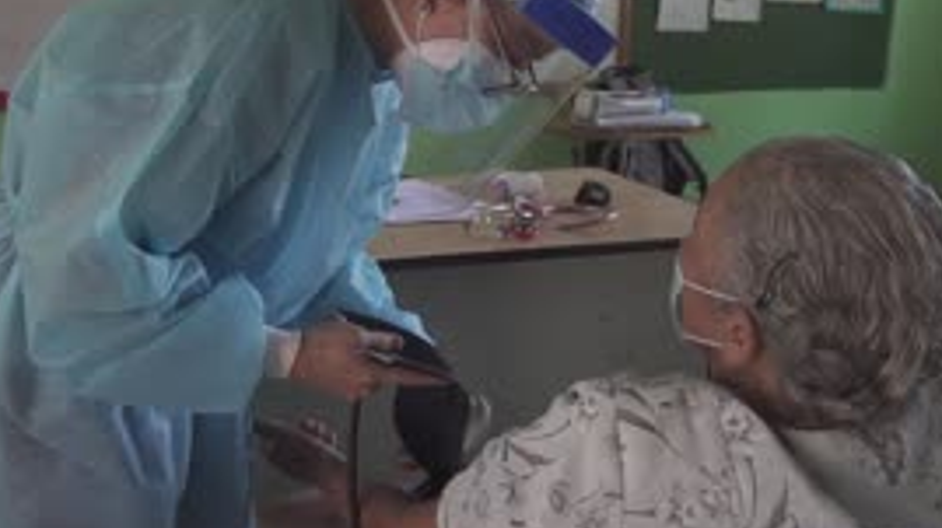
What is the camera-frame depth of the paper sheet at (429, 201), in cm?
243.6
